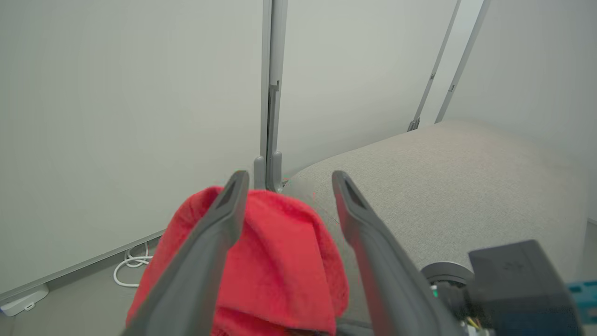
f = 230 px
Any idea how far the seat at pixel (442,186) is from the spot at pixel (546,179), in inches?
14 inches
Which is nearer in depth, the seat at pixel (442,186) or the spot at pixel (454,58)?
The seat at pixel (442,186).
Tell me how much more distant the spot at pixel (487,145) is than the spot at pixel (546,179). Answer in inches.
by 6 inches
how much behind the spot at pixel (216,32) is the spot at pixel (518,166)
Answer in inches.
Depth difference is 3 inches.
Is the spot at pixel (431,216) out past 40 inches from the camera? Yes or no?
No
